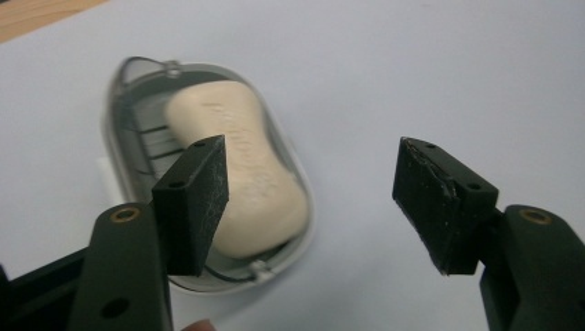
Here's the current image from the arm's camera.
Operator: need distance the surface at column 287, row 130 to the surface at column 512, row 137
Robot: Around 160 millimetres, point to point.
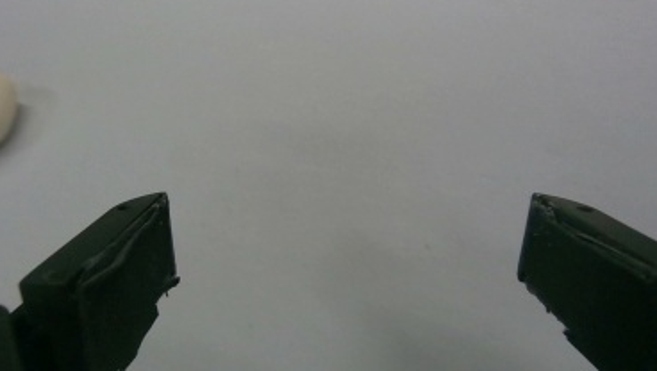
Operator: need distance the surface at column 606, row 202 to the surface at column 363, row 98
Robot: Around 118 millimetres, point to point.
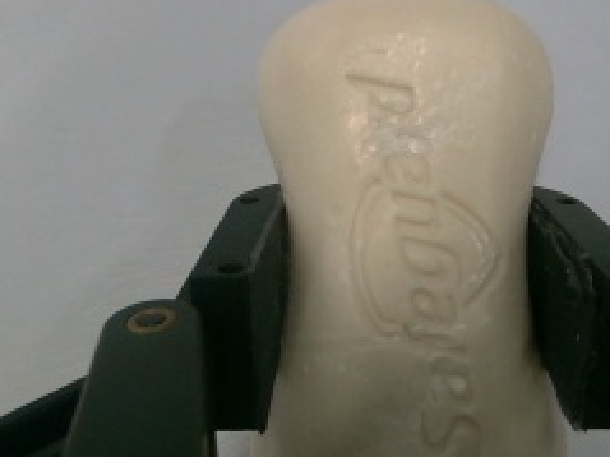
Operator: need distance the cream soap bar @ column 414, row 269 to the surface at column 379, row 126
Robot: Around 20 millimetres, point to point.
